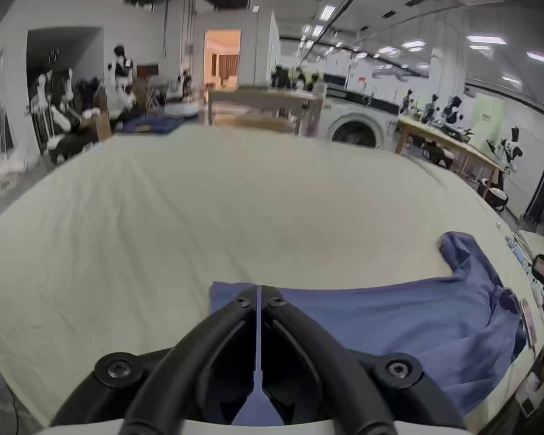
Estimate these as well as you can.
less depth (point (x=270, y=93) vs point (x=250, y=153)): Point (x=250, y=153).
point (x=103, y=131) depth estimate: 188.9 cm.
nearest pick (point (x=279, y=143), point (x=201, y=66)): Point (x=279, y=143).
more distant of point (x=222, y=231) / point (x=249, y=121): Point (x=249, y=121).
line length point (x=279, y=143) to point (x=201, y=66): 607.2 cm.
est. distance point (x=270, y=93) to point (x=103, y=131): 244.5 cm.
Euclidean distance point (x=250, y=153) to point (x=222, y=231): 36.4 cm.
